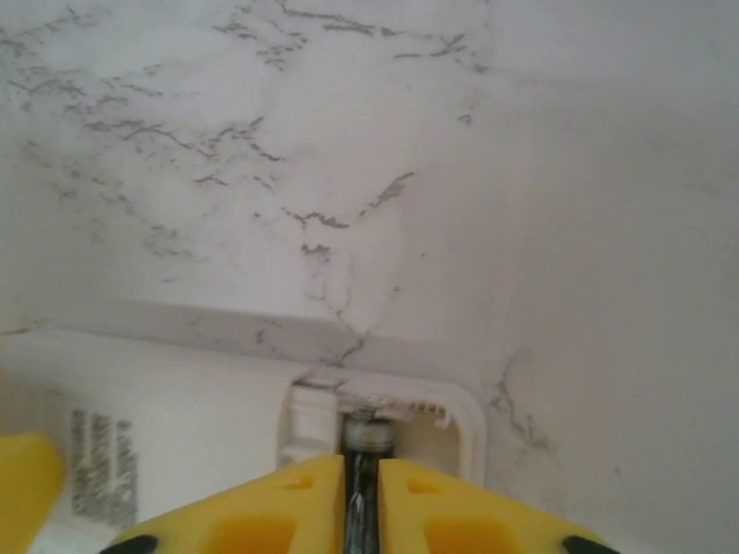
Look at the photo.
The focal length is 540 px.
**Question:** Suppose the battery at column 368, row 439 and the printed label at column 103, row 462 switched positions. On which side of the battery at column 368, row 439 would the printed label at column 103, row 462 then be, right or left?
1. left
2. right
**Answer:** 2

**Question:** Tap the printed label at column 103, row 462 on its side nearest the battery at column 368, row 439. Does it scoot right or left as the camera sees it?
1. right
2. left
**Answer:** 2

